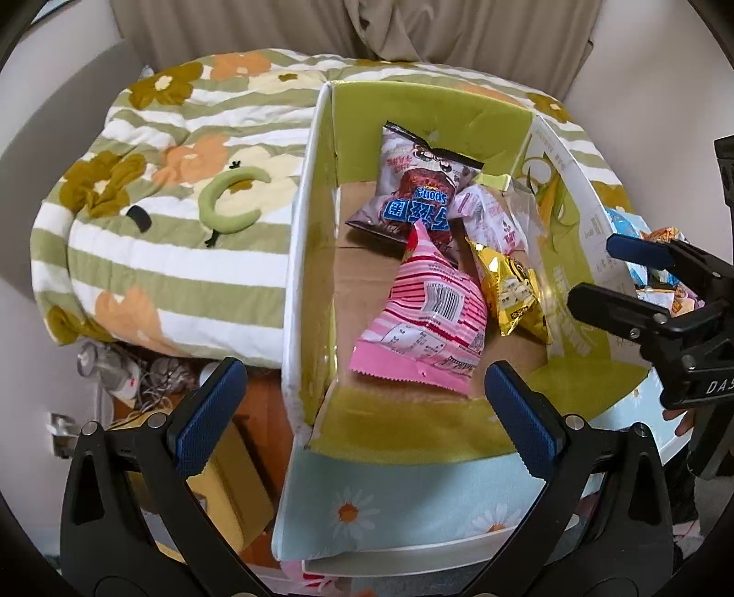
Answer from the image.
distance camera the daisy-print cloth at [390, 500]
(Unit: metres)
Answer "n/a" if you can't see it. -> Roughly 0.194 meters.
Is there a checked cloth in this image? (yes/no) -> No.
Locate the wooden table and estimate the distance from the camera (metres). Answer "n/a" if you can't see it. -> n/a
